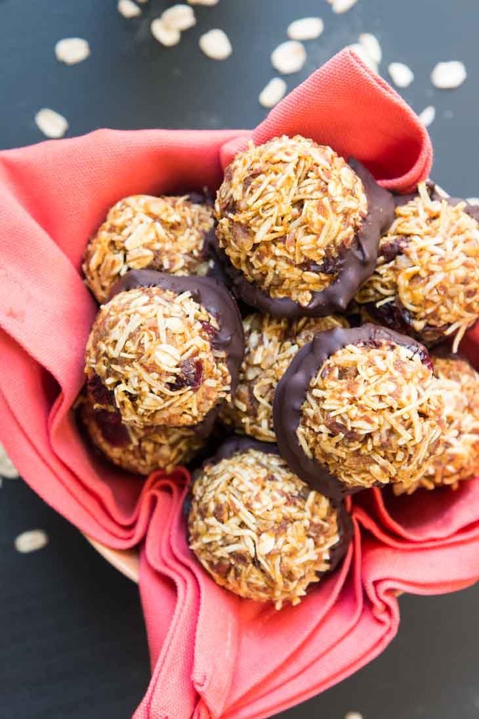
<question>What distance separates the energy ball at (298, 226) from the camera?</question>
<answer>roughly 0.293 metres</answer>
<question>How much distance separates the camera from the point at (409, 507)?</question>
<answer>roughly 0.341 metres</answer>
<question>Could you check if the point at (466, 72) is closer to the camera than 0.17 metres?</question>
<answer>nope</answer>
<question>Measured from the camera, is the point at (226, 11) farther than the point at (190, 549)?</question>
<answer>yep</answer>
